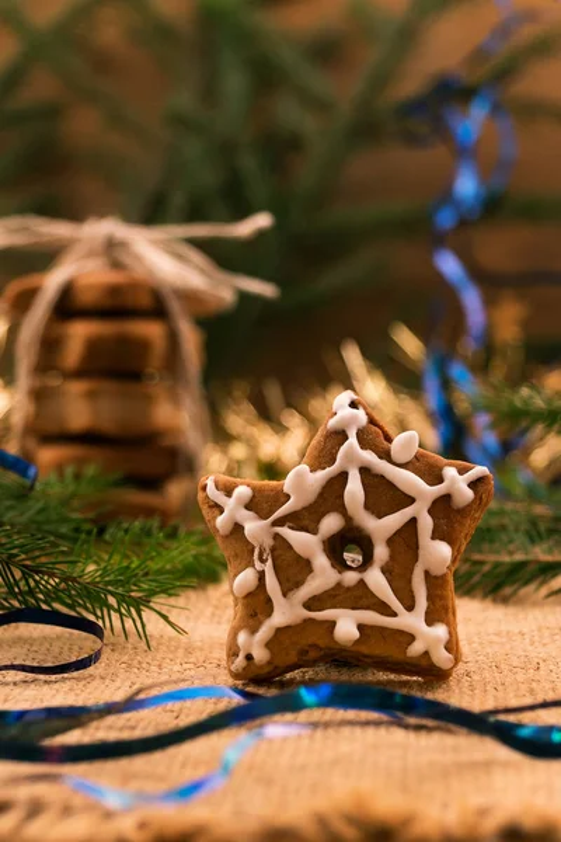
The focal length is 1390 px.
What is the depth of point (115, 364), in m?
0.49
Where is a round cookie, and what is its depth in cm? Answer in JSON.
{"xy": [114, 347], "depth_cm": 48.6}
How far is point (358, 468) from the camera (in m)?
0.32
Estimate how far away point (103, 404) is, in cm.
48.6
